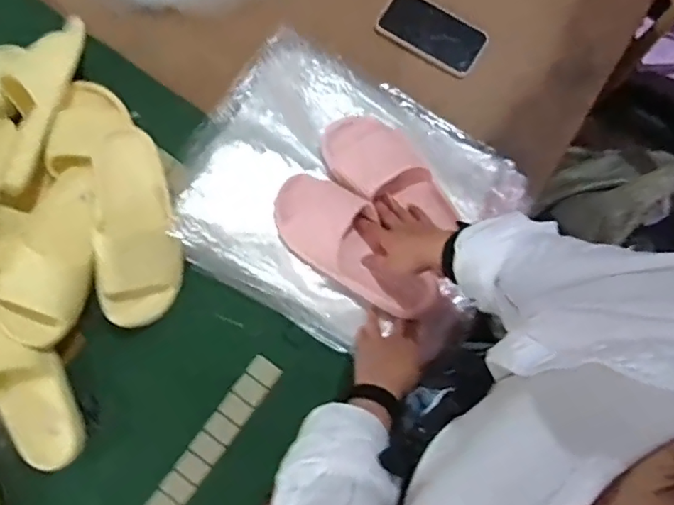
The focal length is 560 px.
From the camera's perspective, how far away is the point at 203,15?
0.811 metres

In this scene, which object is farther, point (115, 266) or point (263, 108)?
point (263, 108)

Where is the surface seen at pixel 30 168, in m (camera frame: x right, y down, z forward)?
(-0.389, -0.107, 0.722)

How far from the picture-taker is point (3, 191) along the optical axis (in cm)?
71.5

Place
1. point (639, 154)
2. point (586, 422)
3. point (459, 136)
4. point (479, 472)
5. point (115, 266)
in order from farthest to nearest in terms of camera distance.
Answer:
point (639, 154)
point (459, 136)
point (115, 266)
point (479, 472)
point (586, 422)

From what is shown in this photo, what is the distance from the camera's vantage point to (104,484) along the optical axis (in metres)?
0.722

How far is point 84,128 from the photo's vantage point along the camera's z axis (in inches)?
29.23

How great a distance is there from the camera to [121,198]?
721mm

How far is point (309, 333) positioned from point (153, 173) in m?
0.293

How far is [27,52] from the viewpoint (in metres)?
0.777

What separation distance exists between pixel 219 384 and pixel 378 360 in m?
0.236

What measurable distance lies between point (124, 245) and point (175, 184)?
11.6 centimetres

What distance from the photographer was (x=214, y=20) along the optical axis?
32.03 inches

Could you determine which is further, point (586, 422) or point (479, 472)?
point (479, 472)

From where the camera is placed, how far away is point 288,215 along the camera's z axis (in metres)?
0.746

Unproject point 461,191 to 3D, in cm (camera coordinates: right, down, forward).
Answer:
(17.0, -8.4, 75.9)

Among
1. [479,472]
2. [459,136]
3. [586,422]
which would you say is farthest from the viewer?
[459,136]

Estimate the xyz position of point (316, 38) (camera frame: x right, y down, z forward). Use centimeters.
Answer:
(-3.4, -36.0, 94.1)

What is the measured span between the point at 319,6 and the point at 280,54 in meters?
0.187

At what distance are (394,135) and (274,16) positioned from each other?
0.269 meters

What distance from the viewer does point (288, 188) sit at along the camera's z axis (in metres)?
0.755

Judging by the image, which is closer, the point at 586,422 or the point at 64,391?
the point at 586,422

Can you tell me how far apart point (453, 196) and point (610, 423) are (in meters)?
0.522
